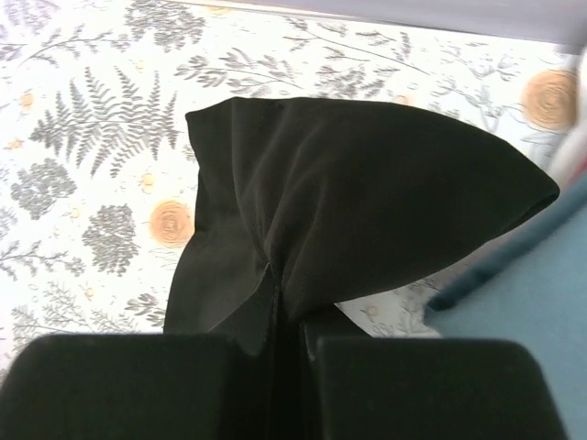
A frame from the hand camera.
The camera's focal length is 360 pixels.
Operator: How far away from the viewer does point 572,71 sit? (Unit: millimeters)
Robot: That's 228mm.
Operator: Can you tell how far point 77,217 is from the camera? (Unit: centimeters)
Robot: Approximately 32.0cm.
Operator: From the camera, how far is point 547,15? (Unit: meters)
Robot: Approximately 0.222m.
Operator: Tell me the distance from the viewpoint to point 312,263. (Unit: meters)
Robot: Roughly 0.108m from the viewpoint.
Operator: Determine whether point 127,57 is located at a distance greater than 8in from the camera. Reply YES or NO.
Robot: YES
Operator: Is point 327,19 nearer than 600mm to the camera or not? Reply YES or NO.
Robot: YES
